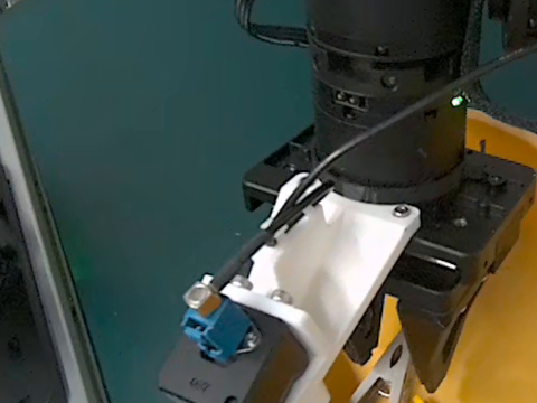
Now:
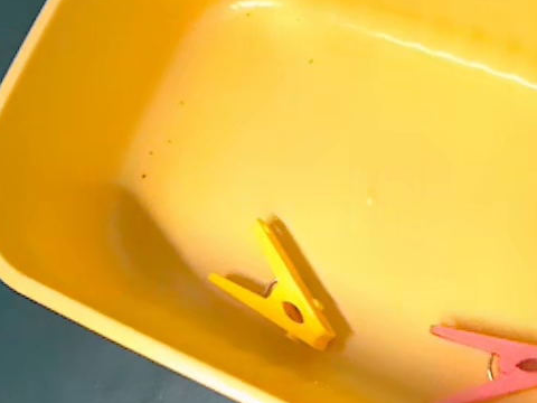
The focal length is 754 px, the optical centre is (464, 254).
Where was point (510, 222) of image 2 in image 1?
out of view
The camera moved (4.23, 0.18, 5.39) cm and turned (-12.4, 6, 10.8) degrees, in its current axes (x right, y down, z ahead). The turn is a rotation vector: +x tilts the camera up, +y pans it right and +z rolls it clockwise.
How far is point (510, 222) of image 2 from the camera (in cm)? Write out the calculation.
Match in image 1: out of view, so can't triangulate
Depth by eye: about 30.4 cm
